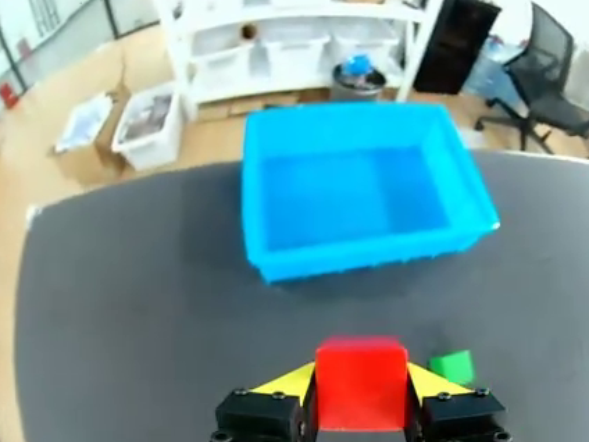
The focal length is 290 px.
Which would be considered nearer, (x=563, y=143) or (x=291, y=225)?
(x=291, y=225)

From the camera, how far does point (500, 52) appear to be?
4.059 feet

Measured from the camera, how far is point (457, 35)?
3.688ft

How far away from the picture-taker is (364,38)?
3.888 feet

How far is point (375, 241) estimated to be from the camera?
226 mm

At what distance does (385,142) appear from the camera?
0.34 metres

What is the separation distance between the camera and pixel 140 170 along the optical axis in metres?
1.35

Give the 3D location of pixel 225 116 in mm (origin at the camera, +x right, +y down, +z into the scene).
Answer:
(-377, -545, 1443)

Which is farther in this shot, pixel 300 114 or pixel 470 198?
pixel 300 114

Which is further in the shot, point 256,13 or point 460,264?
point 256,13

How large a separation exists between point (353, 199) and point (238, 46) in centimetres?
117.2

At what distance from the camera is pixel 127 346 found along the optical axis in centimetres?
25.3

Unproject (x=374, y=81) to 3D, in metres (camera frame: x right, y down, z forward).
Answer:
(0.332, -0.655, 1.214)

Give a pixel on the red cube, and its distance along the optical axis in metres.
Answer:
(359, 384), 0.089 metres

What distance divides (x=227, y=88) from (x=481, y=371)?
1.48m

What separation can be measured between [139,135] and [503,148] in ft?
6.35

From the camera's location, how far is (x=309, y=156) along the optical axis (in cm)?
35.0

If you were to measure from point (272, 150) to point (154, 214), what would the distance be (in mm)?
161
